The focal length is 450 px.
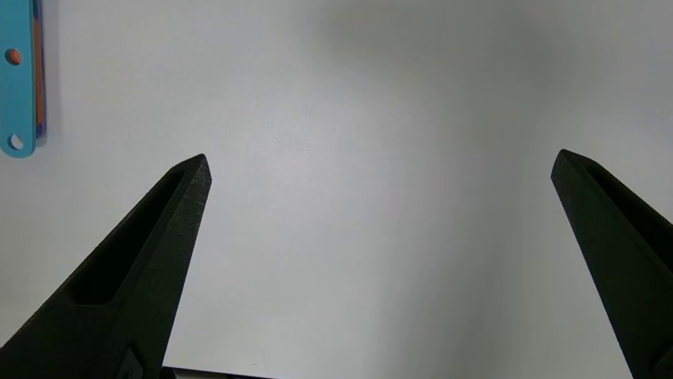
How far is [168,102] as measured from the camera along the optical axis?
27.4 cm

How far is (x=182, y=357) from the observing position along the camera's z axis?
0.33 meters

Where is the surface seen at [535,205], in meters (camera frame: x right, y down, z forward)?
(0.130, 0.011, 0.290)

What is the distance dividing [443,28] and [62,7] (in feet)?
0.72

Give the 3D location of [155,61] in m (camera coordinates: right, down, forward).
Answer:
(-0.107, -0.075, 0.266)

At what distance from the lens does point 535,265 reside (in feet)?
0.99

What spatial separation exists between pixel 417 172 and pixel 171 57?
0.538 ft

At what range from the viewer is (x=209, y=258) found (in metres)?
0.30

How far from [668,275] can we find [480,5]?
0.22 m

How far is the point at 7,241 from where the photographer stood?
0.30 meters

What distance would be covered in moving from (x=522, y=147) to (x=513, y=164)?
1.2 centimetres

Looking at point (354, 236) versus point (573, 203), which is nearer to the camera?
point (573, 203)

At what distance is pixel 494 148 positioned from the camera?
279 mm

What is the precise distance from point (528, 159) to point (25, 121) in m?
0.30

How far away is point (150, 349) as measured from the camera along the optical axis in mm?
92

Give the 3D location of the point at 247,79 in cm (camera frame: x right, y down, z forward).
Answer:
(-5.3, -6.5, 26.9)

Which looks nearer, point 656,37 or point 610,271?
point 610,271

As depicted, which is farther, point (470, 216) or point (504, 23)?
point (470, 216)

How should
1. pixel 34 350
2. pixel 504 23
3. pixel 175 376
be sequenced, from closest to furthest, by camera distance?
pixel 34 350
pixel 504 23
pixel 175 376

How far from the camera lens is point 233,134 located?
279mm

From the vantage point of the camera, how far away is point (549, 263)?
0.30 m

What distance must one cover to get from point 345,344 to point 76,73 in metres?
0.25

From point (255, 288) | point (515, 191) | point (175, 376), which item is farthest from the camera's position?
point (175, 376)
